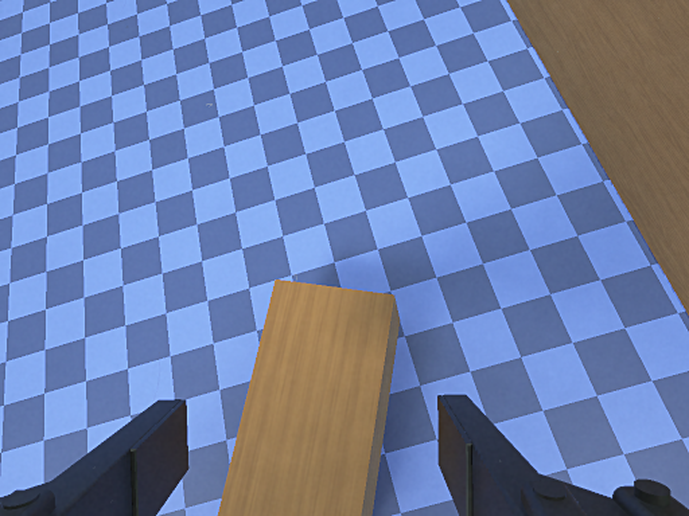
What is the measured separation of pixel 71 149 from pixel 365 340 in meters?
0.298

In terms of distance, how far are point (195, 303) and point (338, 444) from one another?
14.4 cm

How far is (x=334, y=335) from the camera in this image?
209 mm

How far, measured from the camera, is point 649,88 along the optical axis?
3.397 feet

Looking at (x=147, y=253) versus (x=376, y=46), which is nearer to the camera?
(x=147, y=253)

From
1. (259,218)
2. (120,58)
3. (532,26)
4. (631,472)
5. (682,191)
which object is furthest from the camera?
(532,26)

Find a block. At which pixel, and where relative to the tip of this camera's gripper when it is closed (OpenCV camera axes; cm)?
(315, 405), offset (-0.5, 2.0, 8.3)

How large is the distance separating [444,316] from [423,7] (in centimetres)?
24.5

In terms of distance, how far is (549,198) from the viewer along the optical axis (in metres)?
0.273

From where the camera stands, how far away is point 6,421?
280 millimetres

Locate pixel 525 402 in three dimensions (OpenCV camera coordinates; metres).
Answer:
(0.096, 0.077, 0.235)

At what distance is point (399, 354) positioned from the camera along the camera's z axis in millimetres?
255

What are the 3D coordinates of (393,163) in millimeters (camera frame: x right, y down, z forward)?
(33, -64, 300)

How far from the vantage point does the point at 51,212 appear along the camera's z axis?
0.334m

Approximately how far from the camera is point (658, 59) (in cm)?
105.7

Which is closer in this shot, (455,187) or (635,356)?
(635,356)

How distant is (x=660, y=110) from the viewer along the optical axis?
1.010 meters

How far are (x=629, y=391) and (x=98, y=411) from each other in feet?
0.990
